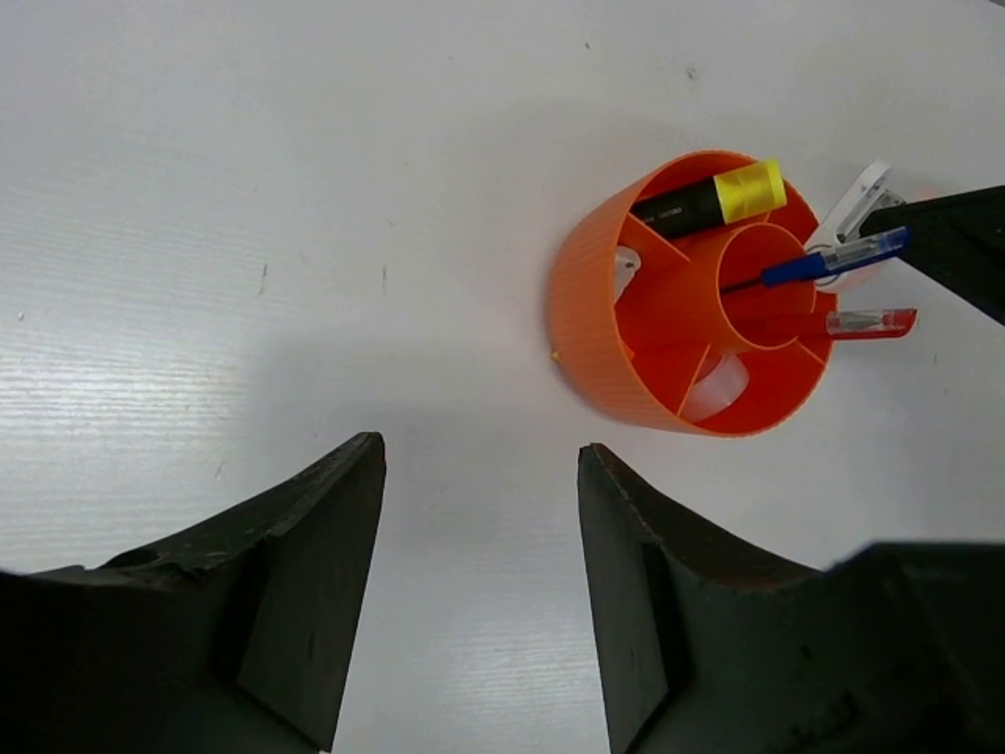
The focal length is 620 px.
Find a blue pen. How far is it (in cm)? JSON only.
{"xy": [870, 250], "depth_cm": 28.1}
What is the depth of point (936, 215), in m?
0.272
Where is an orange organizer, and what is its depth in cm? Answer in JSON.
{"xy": [616, 344], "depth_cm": 29.6}
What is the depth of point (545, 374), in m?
0.383
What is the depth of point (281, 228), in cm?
33.0
